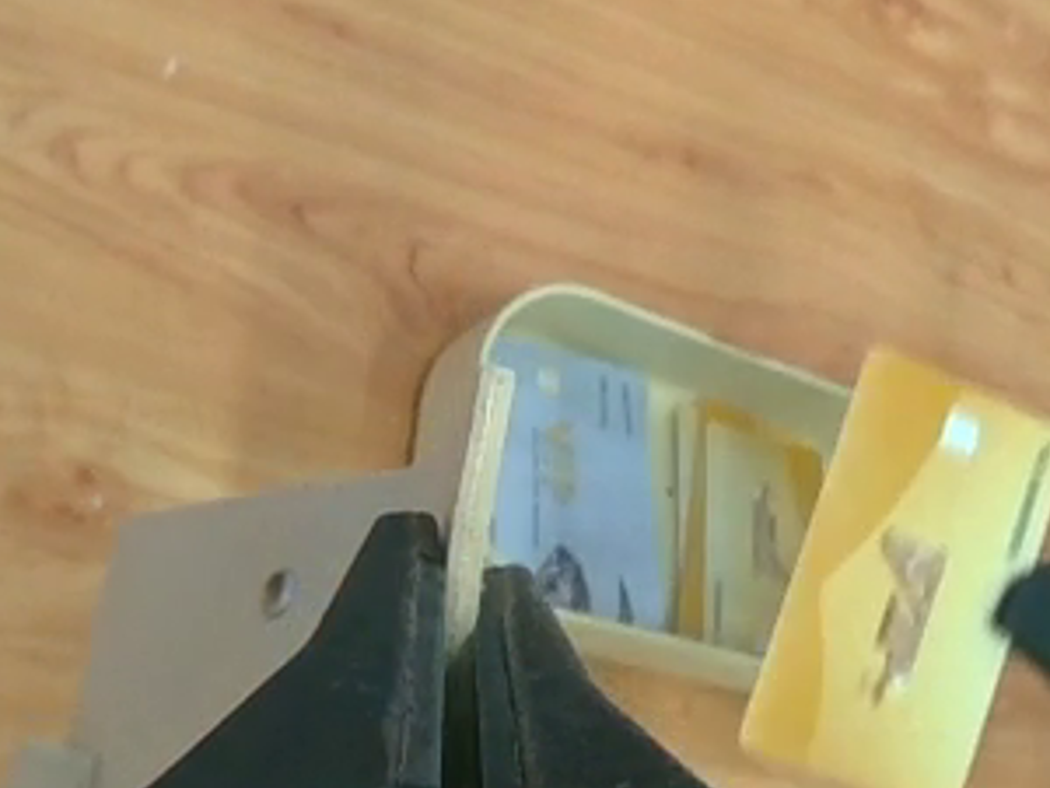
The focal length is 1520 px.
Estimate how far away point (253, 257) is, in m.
0.452
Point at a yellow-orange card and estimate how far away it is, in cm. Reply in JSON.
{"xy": [943, 474], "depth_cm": 31.5}
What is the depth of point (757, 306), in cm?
56.2
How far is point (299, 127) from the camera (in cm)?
47.2
